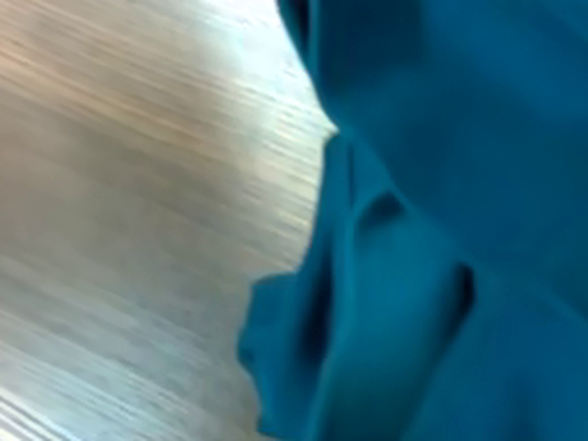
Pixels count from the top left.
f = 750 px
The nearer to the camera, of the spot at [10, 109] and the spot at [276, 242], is the spot at [276, 242].
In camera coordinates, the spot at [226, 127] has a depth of 282mm.
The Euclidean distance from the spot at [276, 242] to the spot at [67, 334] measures 99mm.
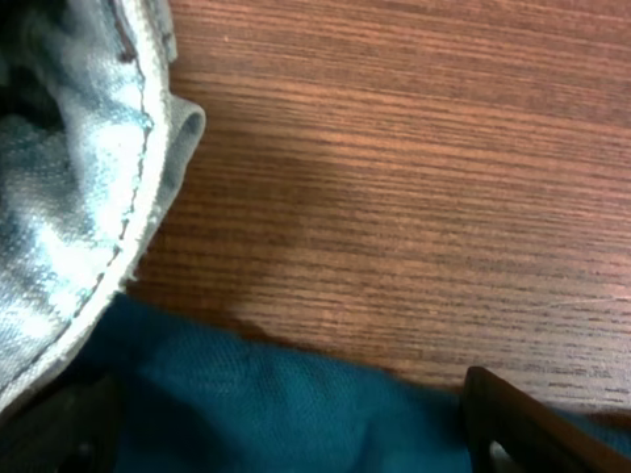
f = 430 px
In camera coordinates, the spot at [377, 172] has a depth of 122mm.
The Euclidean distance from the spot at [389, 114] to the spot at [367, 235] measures 36mm.
